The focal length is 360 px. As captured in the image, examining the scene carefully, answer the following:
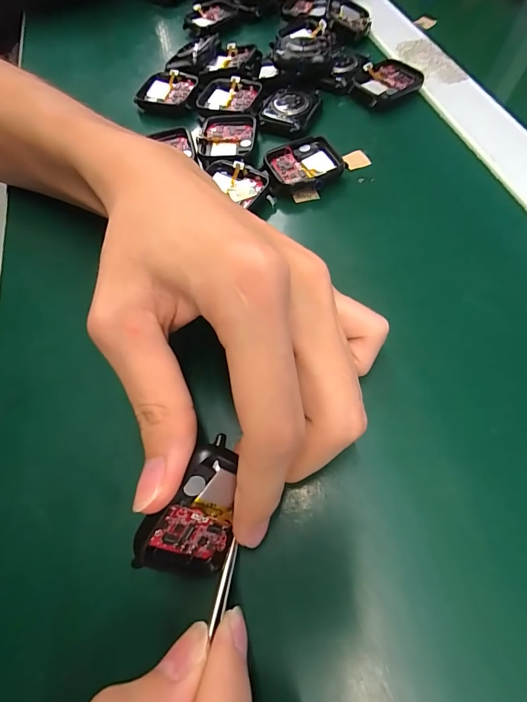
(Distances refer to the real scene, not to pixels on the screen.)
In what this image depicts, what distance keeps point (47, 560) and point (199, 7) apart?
42.3 cm

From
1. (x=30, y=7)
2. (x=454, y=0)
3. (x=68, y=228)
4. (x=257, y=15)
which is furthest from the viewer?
(x=454, y=0)

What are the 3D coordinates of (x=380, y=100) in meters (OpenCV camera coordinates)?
(0.081, -0.173, 0.246)

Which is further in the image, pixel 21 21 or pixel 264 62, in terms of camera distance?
pixel 21 21

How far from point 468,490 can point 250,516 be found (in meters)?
0.215

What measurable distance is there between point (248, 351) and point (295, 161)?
172mm

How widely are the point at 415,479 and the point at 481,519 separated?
0.048 m

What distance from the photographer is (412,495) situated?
277 mm

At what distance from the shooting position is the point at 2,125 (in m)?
0.186

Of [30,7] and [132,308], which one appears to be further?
[30,7]

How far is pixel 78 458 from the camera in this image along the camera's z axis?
0.155m

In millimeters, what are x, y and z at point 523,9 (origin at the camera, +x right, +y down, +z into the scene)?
(433, -567, 594)

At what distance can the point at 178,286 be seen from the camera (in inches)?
4.61

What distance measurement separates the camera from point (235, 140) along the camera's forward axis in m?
0.237

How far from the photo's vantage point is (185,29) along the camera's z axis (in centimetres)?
31.9

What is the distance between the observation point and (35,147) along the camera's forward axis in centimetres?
17.6

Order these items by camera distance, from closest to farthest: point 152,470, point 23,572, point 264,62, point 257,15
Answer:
point 152,470 → point 23,572 → point 264,62 → point 257,15

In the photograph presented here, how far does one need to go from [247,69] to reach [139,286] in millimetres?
236

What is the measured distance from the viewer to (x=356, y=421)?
11.5 cm

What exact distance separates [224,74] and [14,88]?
13.9cm

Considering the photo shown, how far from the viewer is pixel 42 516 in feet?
0.476

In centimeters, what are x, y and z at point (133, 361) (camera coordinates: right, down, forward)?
(-4.3, 0.3, 11.8)
